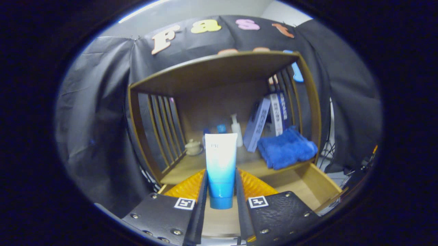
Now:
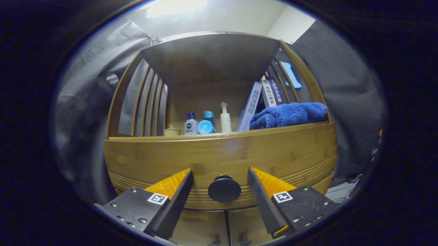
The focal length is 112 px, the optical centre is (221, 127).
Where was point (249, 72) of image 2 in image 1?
[256, 74]
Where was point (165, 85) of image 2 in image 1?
[170, 98]
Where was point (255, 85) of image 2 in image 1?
[263, 103]
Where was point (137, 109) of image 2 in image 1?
[162, 146]
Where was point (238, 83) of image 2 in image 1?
[244, 84]
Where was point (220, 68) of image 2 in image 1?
[224, 78]
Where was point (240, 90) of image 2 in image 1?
[247, 93]
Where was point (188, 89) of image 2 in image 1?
[194, 97]
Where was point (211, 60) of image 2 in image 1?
[214, 75]
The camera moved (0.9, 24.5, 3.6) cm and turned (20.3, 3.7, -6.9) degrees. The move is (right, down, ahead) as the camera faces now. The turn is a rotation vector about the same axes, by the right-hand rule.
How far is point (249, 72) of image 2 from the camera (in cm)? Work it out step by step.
In image 1: (256, 74)
Lens distortion: too large to triangulate
Estimated depth ≈ 50.5 cm
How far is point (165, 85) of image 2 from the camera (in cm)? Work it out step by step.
In image 1: (170, 98)
Lens distortion: too large to triangulate
Estimated depth ≈ 52.7 cm
